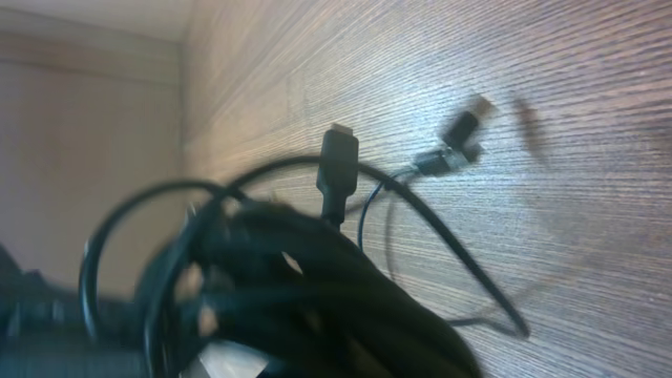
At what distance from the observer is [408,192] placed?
222mm

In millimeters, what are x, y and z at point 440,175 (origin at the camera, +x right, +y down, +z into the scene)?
(64, -7, 201)

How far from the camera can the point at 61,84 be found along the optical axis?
2.441 feet

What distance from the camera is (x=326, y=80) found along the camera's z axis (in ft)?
0.99

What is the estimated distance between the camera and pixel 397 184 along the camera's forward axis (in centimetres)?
23.1

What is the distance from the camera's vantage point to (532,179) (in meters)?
0.16

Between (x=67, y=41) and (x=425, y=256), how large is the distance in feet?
3.01

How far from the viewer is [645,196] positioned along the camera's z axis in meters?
0.12

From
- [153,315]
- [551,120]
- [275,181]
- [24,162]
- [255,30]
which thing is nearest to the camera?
[153,315]

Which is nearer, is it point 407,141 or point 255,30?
point 407,141

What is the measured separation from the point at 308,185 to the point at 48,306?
0.26 meters

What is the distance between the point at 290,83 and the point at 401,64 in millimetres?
163

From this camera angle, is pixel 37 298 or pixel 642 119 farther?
pixel 642 119

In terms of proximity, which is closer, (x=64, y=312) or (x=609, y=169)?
(x=64, y=312)

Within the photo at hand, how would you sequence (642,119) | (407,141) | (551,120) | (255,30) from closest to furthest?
(642,119)
(551,120)
(407,141)
(255,30)

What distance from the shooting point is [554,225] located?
150mm

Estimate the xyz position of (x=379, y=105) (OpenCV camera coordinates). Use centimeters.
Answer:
(3.4, -5.9, 24.3)

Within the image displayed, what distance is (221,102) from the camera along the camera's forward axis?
0.57 metres

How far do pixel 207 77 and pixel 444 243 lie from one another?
0.59 m

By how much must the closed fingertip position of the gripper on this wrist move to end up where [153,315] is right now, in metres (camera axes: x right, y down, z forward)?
(-0.040, -0.006, -0.018)

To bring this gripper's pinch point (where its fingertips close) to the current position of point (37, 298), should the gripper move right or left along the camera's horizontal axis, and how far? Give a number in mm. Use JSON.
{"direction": "left", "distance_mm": 73}

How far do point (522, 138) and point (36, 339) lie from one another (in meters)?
0.19

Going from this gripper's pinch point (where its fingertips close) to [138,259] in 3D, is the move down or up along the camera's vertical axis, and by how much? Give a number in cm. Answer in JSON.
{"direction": "down", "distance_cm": 13.3}

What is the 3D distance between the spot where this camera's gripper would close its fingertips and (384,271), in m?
0.16

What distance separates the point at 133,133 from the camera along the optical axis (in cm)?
80.6

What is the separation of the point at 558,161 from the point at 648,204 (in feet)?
0.11

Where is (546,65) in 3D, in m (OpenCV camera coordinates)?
(0.095, -0.055, 0.150)
